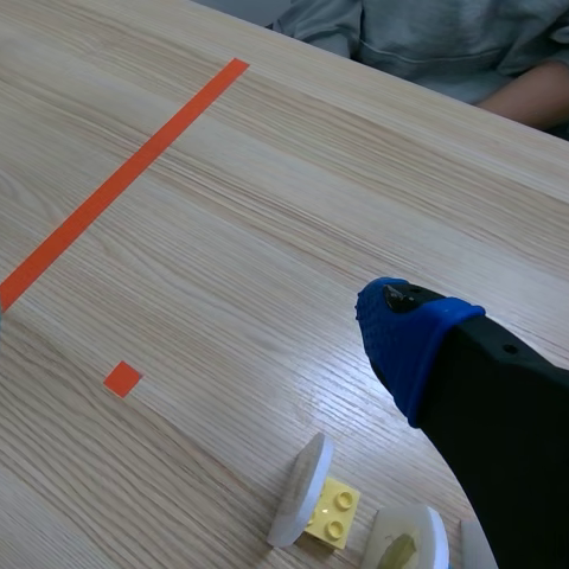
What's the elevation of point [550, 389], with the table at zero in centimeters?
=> 24.1
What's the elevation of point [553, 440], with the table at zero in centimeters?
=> 23.8
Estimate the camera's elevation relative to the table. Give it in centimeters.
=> 30.6
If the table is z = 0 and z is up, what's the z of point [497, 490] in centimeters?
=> 22.1
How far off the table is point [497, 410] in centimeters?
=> 22.9
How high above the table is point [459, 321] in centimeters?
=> 22.7
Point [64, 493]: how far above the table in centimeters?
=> 0.0
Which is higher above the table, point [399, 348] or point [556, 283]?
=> point [399, 348]
